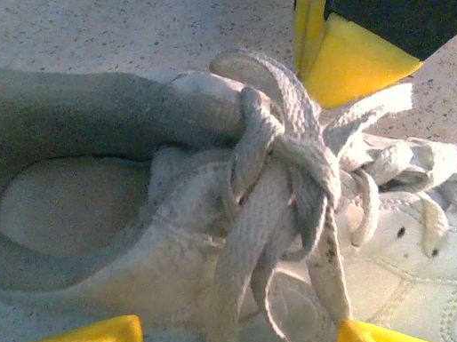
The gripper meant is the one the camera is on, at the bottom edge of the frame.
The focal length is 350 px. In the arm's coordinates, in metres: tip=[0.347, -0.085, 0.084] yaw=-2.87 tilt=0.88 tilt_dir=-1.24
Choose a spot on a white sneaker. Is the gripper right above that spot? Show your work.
White sneaker: at (212, 215)
Where the gripper would land: (238, 339)
Error right in the picture ≈ -0.003 m
Error up in the picture ≈ 0.025 m
Picture right, in the arm's axes = (cos(yaw), sin(yaw)) = (cos(-2.87), sin(-2.87)) = (-0.963, -0.268)
Picture up, in the arm's axes = (-sin(yaw), cos(yaw)) = (0.268, -0.963)
Move = error right × picture right + error up × picture up = -0.003 × (-0.963, -0.268) + 0.025 × (0.268, -0.963) = (0.010, -0.023) m
Goal = tip + move = (0.347, -0.085) + (0.010, -0.023) = (0.357, -0.108) m
Length of the move = √(0.010² + (-0.023)²) = 0.025 m
Lined up (within 0.02 m)? 0.025 ≥ 0.02, so no
